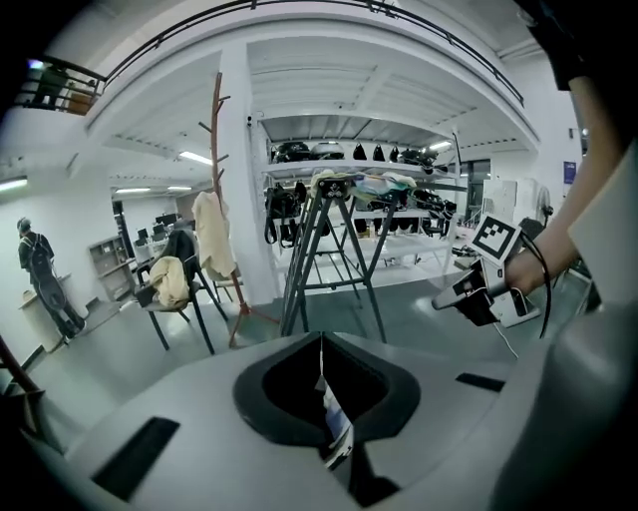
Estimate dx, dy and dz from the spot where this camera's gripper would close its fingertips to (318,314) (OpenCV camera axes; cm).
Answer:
(-0.8, 43.7, 108.7)

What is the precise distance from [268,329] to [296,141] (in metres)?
1.933

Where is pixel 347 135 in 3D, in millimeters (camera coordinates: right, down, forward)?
(324, -1351, 1412)

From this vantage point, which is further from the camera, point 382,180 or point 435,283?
point 435,283

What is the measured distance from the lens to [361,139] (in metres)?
1.504

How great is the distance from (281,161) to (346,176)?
97.3 centimetres

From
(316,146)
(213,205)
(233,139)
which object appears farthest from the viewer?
(316,146)

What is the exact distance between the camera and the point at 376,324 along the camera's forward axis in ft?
3.398

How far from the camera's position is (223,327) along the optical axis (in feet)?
3.545

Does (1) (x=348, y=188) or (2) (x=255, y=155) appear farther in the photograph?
(2) (x=255, y=155)

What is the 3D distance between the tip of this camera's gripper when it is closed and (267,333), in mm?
1112

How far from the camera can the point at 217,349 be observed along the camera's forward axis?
34.15 inches

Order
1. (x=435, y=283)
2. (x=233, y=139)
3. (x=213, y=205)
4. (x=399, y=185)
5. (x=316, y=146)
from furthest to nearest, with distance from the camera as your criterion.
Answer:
(x=435, y=283), (x=316, y=146), (x=233, y=139), (x=213, y=205), (x=399, y=185)

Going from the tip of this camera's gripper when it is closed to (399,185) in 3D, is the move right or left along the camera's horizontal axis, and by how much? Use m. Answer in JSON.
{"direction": "right", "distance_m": 0.247}

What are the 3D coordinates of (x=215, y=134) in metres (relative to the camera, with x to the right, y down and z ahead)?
(-0.574, -0.679, 0.608)

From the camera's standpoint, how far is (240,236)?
1.095 metres

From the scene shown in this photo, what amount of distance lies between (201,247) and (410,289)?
5.723 ft

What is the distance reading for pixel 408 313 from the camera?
108.9 centimetres

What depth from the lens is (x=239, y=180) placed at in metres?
0.951

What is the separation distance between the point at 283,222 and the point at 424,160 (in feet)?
4.782

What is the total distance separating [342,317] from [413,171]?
1.445 meters

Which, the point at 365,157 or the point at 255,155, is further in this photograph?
the point at 365,157

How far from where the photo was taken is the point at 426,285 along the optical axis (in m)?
1.395

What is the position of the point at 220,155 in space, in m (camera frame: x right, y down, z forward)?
(-0.713, -0.735, 0.867)

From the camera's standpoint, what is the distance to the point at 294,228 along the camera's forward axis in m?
1.226

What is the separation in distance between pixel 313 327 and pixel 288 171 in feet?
4.304

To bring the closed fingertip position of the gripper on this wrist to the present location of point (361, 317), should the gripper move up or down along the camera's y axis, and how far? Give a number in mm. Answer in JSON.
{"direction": "down", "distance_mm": 441}
